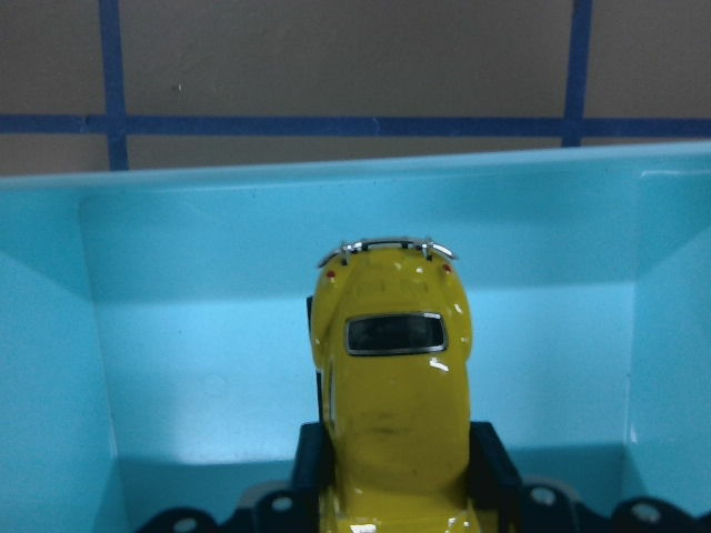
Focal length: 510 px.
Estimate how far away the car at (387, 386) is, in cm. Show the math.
Actual span ≈ 4.0 cm
Edge pixels: (320, 390), (469, 383)
Apparent span = sqrt((469 - 320)^2 + (390 - 383)^2) = 149 px
Distance from the camera = focal length * actual span / apparent span = 510 * 4.0 / 149 = 13.7 cm
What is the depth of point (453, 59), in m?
0.265
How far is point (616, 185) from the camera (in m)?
0.272
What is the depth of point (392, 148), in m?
0.271
